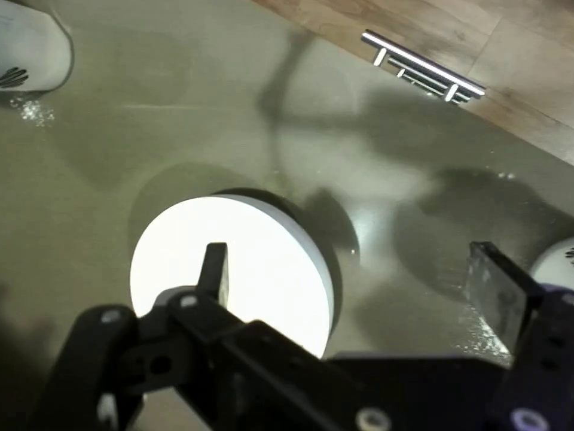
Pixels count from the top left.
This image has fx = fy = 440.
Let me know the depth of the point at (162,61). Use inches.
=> 14.7 inches.
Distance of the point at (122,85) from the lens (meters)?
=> 0.392 meters.
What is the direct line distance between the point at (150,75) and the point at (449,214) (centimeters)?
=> 27.3 centimeters.
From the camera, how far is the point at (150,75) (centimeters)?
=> 38.1 centimeters.
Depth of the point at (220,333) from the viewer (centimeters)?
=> 9.6 centimeters.
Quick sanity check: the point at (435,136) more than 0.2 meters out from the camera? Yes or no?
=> Yes.
